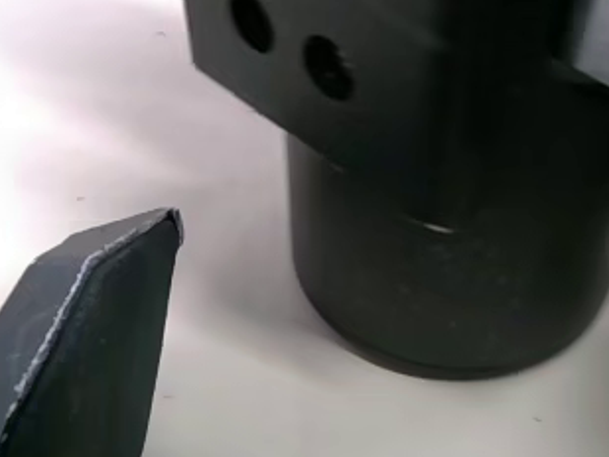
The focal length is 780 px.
Prompt: Identify the one closer to the camera: the spot at x=503, y=442 or the spot at x=414, y=105.
Response: spot at x=414, y=105

Prompt: How far does the spot at x=345, y=2 lie from the point of view of this shot (mm)? A rough figure will do. Leave out the unit.
Response: 62

Prompt: Range to the spot at x=308, y=428 (mm)? A rough figure will do. Leave out the unit.
Response: 96

Prompt: depth check: the spot at x=286, y=48 vs the spot at x=570, y=394, which is farther
Response: spot at x=570, y=394

Prompt: What is the depth value of the spot at x=381, y=237 (mm)? A rough figure will do. Leave out the unit.
Response: 86

